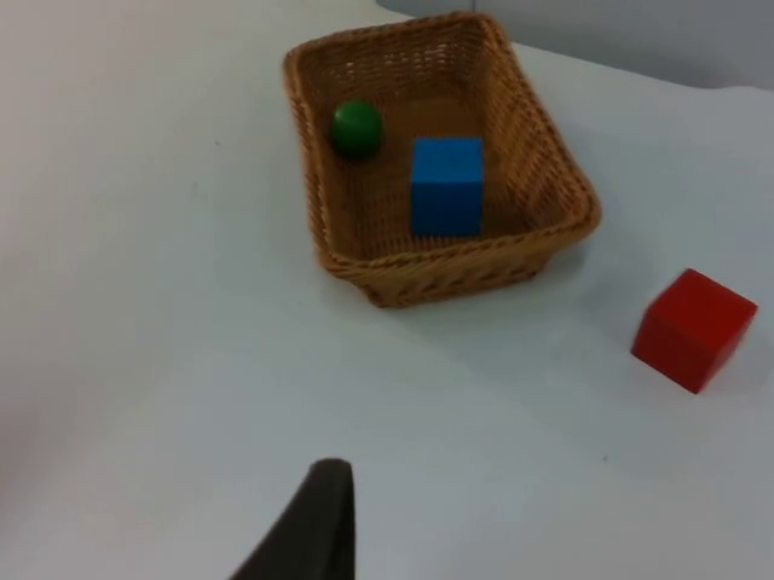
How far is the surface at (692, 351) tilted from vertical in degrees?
2
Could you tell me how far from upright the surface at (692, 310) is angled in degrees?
89
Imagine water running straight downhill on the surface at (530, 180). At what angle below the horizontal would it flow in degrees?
74
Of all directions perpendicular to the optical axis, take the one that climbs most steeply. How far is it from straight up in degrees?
48
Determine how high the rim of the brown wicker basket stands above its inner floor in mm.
56
